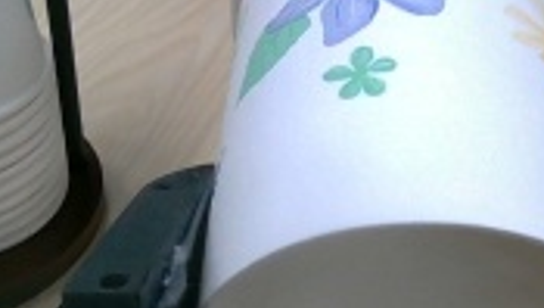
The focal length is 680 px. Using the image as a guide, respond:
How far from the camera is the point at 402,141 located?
2.47 inches

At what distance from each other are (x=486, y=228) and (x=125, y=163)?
0.239 m

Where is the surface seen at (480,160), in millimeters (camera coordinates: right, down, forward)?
(19, 1, 61)

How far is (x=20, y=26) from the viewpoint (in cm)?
19.9

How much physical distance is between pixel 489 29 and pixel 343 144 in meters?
0.023

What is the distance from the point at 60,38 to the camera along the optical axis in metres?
0.226

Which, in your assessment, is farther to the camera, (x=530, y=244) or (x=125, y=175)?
(x=125, y=175)

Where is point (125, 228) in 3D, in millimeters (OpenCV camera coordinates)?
(-16, 8, 78)

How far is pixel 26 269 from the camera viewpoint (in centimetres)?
22.3

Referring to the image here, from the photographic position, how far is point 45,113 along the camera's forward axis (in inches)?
8.62

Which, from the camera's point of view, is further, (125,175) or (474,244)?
(125,175)

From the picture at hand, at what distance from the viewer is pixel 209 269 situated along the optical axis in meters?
0.071

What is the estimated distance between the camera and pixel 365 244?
6.0 cm

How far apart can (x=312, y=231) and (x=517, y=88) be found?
2.7 cm

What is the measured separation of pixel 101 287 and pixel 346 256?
0.024 m

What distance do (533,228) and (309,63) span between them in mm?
31

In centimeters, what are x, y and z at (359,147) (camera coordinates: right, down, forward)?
(0.8, -0.1, 6.4)

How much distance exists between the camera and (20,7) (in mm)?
198

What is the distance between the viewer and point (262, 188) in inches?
2.69
